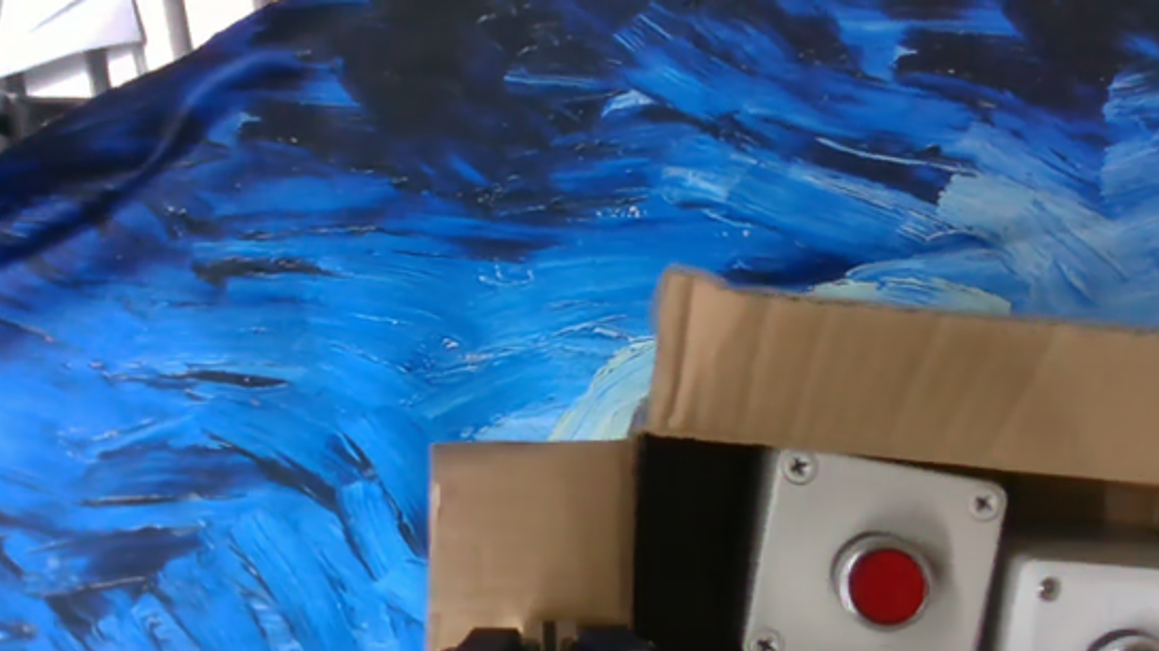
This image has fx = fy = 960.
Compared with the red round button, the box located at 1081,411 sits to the right in the photo.
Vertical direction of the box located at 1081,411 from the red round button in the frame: up
